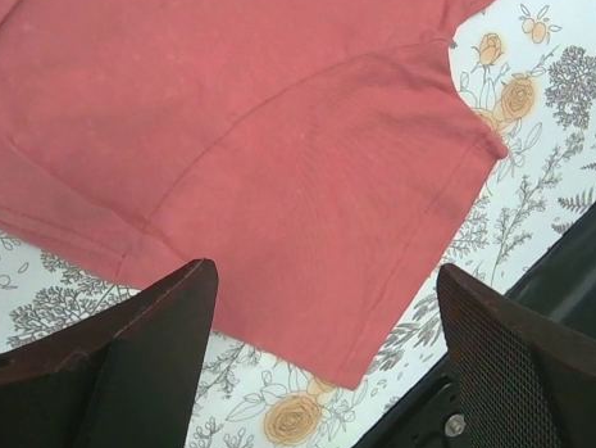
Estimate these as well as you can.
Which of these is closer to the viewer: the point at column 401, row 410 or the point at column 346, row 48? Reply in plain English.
Depth-wise, of the point at column 401, row 410 and the point at column 346, row 48, the nearer is the point at column 346, row 48.
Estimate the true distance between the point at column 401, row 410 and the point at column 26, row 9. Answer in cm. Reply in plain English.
The distance of the point at column 401, row 410 from the point at column 26, row 9 is about 33.5 cm.
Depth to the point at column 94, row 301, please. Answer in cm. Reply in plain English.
Measured from the camera, the point at column 94, row 301 is 26.8 cm away.
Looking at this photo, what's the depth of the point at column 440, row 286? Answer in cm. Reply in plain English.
The point at column 440, row 286 is at a depth of 14.2 cm.
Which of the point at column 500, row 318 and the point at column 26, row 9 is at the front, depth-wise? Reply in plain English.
For the point at column 500, row 318 versus the point at column 26, row 9, closer to the camera is the point at column 500, row 318.
